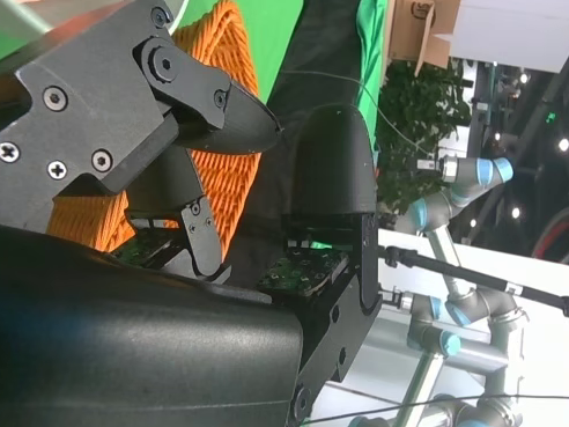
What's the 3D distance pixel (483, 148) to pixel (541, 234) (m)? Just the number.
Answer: 1.08
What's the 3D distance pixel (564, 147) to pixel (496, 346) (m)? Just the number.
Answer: 3.92
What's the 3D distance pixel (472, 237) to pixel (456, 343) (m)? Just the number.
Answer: 3.71
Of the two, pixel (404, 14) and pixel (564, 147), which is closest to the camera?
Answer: pixel (404, 14)
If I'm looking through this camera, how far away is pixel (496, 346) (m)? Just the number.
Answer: 1.58
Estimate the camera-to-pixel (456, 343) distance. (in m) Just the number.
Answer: 1.37
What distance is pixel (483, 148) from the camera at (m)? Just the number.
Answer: 4.70
